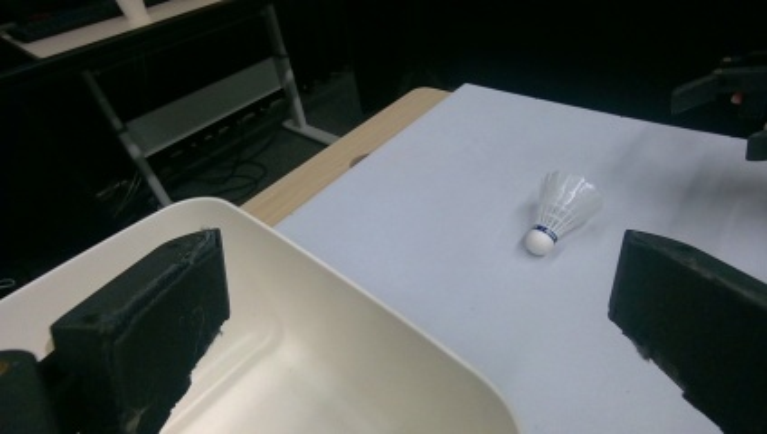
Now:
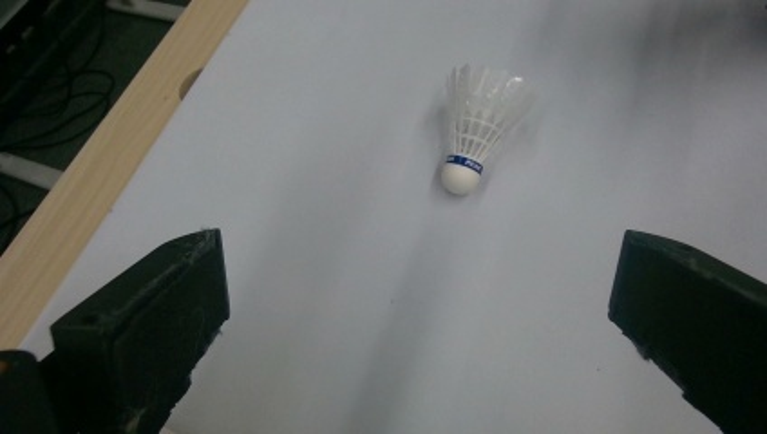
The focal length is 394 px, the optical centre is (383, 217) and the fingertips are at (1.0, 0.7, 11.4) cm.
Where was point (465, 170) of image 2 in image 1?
[544, 236]
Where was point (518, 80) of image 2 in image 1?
[591, 187]
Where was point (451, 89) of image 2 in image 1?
[543, 186]
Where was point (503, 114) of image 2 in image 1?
[578, 205]
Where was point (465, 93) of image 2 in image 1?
[553, 187]
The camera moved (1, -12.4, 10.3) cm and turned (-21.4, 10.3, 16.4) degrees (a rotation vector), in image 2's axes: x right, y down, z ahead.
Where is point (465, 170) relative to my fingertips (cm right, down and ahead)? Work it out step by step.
Same point in image 1: (544, 236)
Lens distortion: small
With the camera's turn undone = (544, 236) rotated by (21.4, -10.3, -16.4) degrees = (452, 51)
Shift in y = 51 - 170 = -119 px
Pixels from centre = 51 - 217 = -166 px
Depth = (focal length * move down - pixels from centre * move ahead) / shift = (394 * (-12.4) - (-166) * 10.3) / (-119) = (-4885.6 - (-1709.8)) / (-119) = -3175.8 / (-119) = 26.7 cm
Right of the camera = (x - centre x) * depth / focal length = (465 - 383) * 26.7 / 394 = 5.6 cm
Down from the camera = (y - centre y) * depth / focal length = (170 - 217) * 26.7 / 394 = -3.2 cm
From the fingertips = (right, down, depth) - fingertips = (5.6, -3.2, 26.7) - (1.0, 0.7, 11.4) = (4.6, -3.9, 15.3) cm
Between the fingers? no
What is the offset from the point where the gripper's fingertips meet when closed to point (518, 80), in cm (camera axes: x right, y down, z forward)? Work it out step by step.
Same point in image 1: (591, 187)
Lens distortion: small
With the camera's turn undone = (591, 187) rotated by (21.4, -10.3, -16.4) degrees = (489, -16)
Shift in y = -16 - 80 = -96 px
Pixels from centre = -16 - 217 = -233 px
Depth = (focal length * move down - pixels from centre * move ahead) / shift = (394 * (-12.4) - (-233) * 10.3) / (-96) = (-4885.6 - (-2399.9)) / (-96) = -2485.7 / (-96) = 25.9 cm
Right of the camera = (x - centre x) * depth / focal length = (518 - 383) * 25.9 / 394 = 8.9 cm
Down from the camera = (y - centre y) * depth / focal length = (80 - 217) * 25.9 / 394 = -9.0 cm
From the fingertips = (right, down, depth) - fingertips = (8.9, -9.0, 25.9) - (1.0, 0.7, 11.4) = (7.9, -9.7, 14.5) cm
Between the fingers? no
